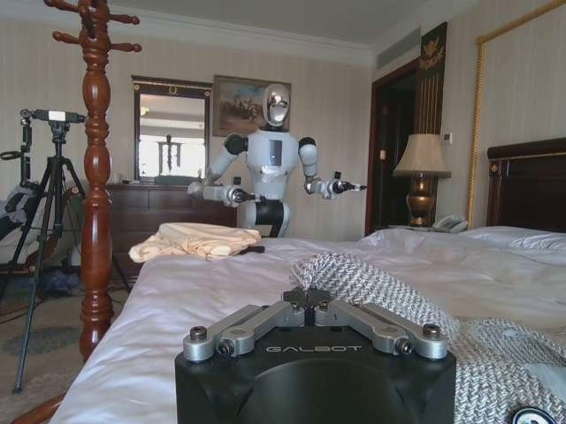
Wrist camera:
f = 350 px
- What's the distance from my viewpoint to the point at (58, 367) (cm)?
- 165.6 cm
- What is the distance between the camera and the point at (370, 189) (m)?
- 3.982 m
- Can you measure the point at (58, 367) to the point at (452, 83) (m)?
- 3.178 m
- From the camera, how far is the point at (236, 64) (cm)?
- 352.6 cm
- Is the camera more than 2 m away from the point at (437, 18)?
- Yes
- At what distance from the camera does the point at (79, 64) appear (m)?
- 3.156 m
